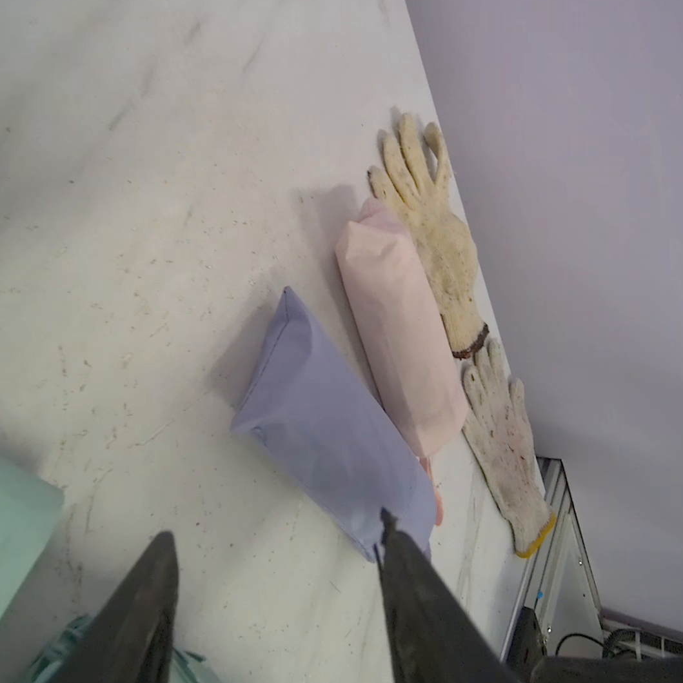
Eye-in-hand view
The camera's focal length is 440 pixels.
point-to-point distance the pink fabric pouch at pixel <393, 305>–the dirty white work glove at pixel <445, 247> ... 15.6 centimeters
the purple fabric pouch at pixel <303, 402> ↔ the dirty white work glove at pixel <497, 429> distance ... 33.0 centimeters
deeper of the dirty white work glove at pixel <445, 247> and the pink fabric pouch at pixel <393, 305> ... the dirty white work glove
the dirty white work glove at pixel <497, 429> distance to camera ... 46.3 centimeters
